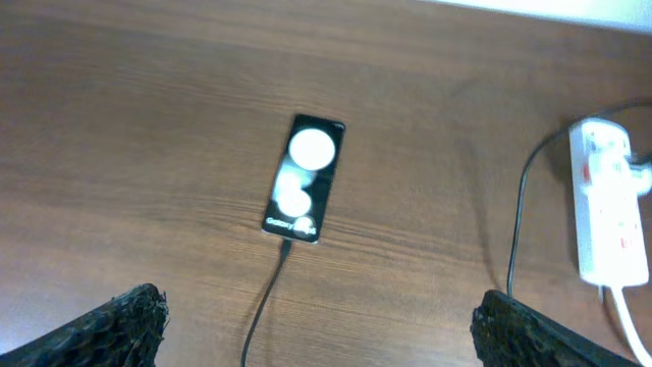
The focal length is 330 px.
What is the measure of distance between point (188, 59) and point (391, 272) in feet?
1.347

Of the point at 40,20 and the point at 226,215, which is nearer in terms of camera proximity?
the point at 226,215

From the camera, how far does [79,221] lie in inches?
15.63

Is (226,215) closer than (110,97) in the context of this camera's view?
Yes

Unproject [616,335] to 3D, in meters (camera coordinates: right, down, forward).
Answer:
(0.331, 0.173, 0.370)

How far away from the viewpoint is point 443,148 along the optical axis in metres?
0.445

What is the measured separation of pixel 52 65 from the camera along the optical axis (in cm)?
47.4

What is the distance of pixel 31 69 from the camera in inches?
18.56

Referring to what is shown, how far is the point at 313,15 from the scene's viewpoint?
0.519 meters

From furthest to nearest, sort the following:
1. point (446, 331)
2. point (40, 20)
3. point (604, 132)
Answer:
point (40, 20) → point (604, 132) → point (446, 331)

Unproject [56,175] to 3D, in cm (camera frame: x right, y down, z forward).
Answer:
(-33.9, -0.8, 41.6)

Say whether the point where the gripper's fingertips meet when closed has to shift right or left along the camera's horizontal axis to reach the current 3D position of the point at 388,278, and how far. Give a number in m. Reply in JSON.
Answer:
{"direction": "right", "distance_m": 0.076}

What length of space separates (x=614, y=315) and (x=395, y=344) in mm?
257

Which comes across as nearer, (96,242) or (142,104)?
(96,242)

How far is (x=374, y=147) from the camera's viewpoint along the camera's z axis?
0.443 meters

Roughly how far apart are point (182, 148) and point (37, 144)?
19.2cm

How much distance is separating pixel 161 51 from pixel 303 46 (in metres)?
0.211

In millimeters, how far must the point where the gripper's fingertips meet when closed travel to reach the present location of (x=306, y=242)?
303

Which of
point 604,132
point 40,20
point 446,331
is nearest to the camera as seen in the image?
point 446,331

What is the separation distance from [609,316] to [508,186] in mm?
181

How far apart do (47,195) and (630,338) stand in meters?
0.699

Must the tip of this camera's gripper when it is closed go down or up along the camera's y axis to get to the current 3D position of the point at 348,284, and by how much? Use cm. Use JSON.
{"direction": "down", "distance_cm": 8.3}

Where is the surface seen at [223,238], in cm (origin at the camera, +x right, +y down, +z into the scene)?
(-11.9, 6.6, 39.5)

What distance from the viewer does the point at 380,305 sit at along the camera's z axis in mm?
374

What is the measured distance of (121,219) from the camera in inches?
15.73

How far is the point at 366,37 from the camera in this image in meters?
0.508

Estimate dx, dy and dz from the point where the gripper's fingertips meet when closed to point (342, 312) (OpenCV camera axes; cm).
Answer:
(2.2, 11.1, 27.6)
